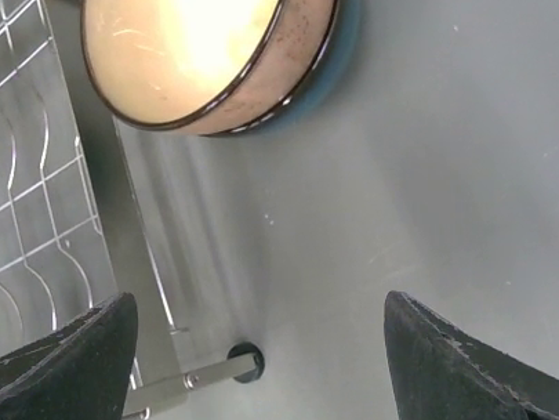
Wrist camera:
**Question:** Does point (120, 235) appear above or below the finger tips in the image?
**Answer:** above

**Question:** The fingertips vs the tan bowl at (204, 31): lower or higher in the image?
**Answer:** lower

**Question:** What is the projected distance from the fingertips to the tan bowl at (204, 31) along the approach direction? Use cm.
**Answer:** 17.6 cm

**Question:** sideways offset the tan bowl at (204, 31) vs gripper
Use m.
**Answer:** left 0.031 m

